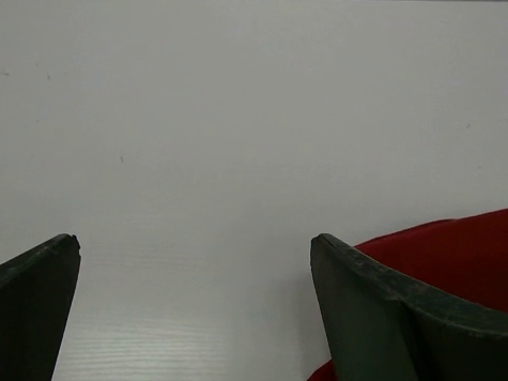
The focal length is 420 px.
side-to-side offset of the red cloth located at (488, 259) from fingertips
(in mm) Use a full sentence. For the fingers to line up with the red cloth located at (488, 259), the hand should shift 212mm to the right.
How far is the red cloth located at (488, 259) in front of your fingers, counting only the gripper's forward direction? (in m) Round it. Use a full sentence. The forward offset of the red cloth located at (488, 259) from the gripper's fingertips along the approach axis is 0.08m.
